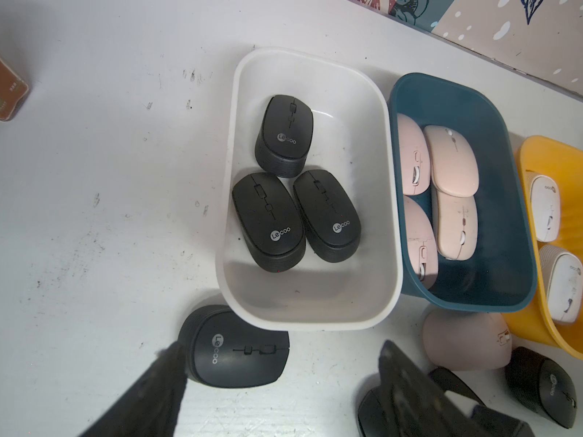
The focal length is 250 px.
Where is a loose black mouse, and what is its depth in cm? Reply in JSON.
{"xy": [235, 352], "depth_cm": 20.2}
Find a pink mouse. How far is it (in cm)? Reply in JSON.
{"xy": [463, 340], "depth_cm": 25.5}
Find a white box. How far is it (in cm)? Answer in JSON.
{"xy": [230, 150], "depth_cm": 20.4}
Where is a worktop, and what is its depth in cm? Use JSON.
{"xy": [84, 227], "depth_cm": 22.4}
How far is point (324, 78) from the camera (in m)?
0.274
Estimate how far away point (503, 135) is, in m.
0.301
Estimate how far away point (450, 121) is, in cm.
33.8
